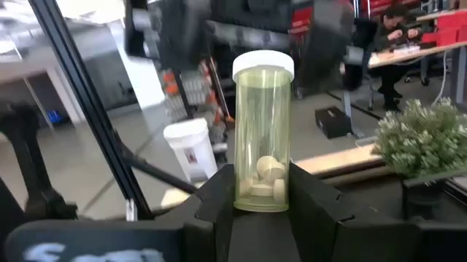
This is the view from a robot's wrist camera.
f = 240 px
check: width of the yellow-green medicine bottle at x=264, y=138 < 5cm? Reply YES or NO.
YES
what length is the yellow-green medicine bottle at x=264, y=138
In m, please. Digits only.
0.068
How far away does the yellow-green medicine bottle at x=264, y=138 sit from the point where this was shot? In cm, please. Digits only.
9.9
